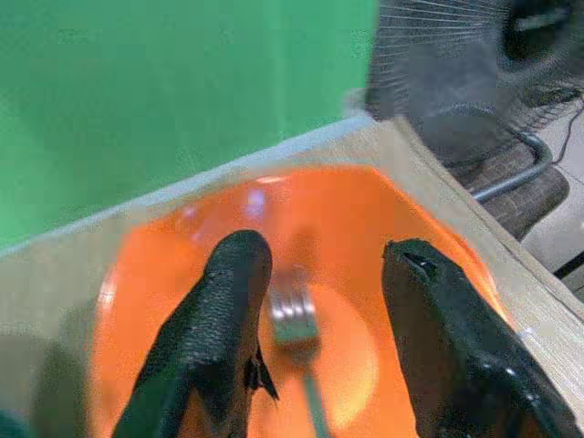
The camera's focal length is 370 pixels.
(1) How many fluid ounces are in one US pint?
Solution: One US pint contains 16 US fluid ounces.
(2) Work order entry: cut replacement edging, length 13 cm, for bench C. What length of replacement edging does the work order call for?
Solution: The work order calls for 13 cm of edging.
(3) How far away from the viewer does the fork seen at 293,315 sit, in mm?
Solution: The depth is 244 millimeters.
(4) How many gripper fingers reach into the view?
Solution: Two gripper fingers
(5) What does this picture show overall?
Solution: A fork lies in a shiny orange dish in front of a bright green panel, with what looks like a fan in the background.
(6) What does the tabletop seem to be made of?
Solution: It seems to be made of wood or a wood-like board.
